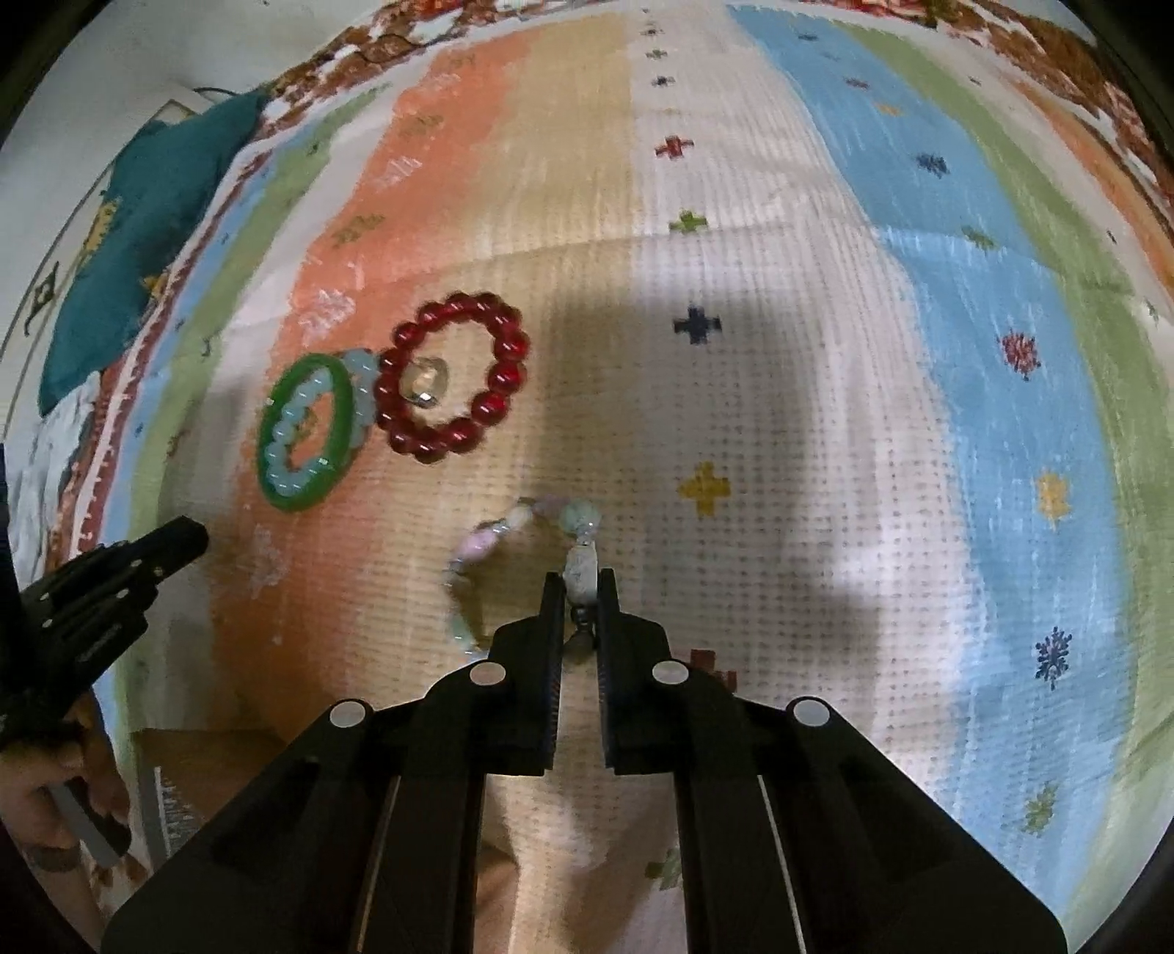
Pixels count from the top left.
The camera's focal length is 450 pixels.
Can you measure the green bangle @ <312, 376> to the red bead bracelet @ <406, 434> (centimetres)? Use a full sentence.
The actual distance between the green bangle @ <312, 376> and the red bead bracelet @ <406, 434> is close to 8.0 cm.
